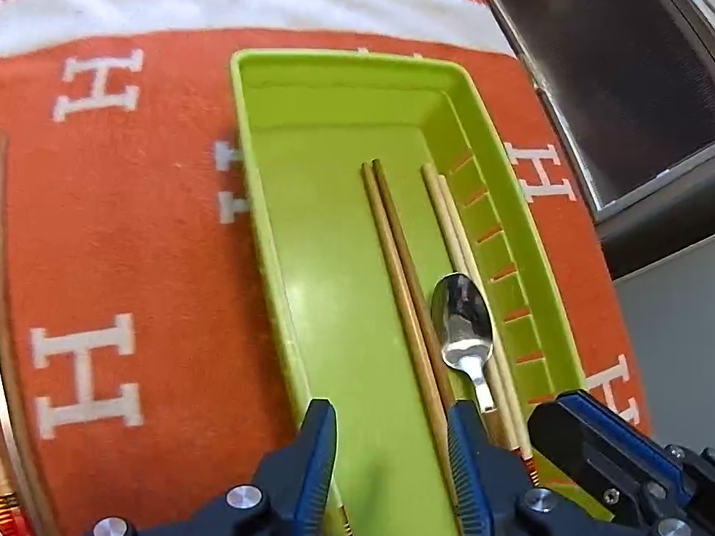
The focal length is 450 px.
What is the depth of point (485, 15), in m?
0.316
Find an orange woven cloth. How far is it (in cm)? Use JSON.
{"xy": [133, 259], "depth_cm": 16.7}
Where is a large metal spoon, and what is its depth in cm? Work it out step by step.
Position in the image: (462, 322)
Edges: (450, 274), (484, 412)
Size in pixels = sqrt((484 - 450)**2 + (412 - 274)**2) = 142 px
Actual size ~ 6.5 cm
Distance = focal length * actual size / size in pixels = 450 * 6.5 / 142 = 20.6 cm
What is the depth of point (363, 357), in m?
0.192
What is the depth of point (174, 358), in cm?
16.3
